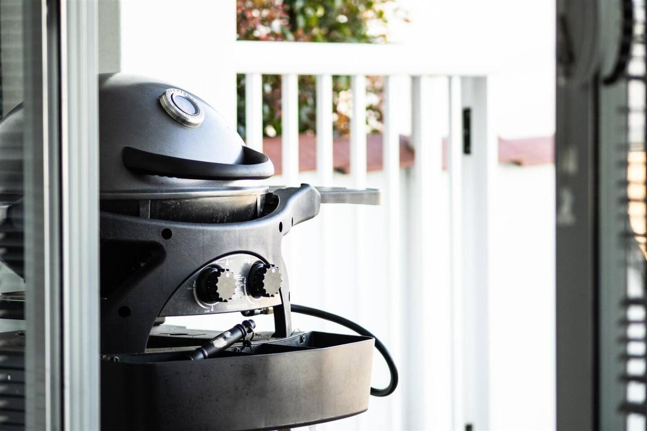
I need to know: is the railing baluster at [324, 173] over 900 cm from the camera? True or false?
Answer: false
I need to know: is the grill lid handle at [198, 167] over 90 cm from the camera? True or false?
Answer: true
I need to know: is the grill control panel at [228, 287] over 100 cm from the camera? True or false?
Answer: true
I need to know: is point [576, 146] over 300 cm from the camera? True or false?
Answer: false
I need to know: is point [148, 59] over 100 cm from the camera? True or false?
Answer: true
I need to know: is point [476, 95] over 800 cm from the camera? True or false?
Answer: false
